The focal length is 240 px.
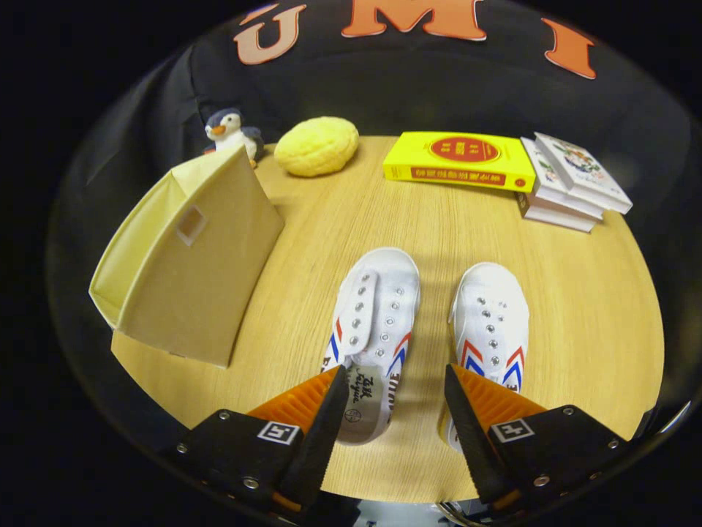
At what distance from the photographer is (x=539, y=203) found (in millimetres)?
293

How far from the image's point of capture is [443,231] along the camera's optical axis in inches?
13.10

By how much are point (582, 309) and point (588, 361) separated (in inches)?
3.38

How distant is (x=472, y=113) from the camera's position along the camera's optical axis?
448 millimetres

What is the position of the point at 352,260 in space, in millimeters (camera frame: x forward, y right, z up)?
(332, 2, 4)

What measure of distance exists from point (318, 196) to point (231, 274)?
0.783 feet

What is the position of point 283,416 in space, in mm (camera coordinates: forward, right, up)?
(85, -35, -78)

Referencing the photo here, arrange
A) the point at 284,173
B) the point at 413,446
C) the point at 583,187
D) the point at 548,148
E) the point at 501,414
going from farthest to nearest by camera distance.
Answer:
1. the point at 284,173
2. the point at 548,148
3. the point at 583,187
4. the point at 413,446
5. the point at 501,414

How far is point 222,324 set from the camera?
26.5 centimetres

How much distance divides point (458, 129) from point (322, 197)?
44.4cm

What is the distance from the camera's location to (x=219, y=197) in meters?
0.233

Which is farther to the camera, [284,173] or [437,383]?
[284,173]

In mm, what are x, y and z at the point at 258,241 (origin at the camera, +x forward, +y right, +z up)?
(331, -136, 36)

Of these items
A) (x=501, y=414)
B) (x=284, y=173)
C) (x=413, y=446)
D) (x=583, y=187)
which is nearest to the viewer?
(x=501, y=414)

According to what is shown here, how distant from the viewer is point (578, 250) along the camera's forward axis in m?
0.259

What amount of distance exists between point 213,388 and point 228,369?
2.05 inches

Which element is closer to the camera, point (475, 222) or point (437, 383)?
point (437, 383)

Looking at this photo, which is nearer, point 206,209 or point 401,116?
point 206,209

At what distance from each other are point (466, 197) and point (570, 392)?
0.387 m

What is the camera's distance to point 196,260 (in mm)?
214

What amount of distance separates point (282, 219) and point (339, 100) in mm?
486

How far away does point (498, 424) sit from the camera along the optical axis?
2.26 inches

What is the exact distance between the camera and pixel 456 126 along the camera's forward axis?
50.6 centimetres
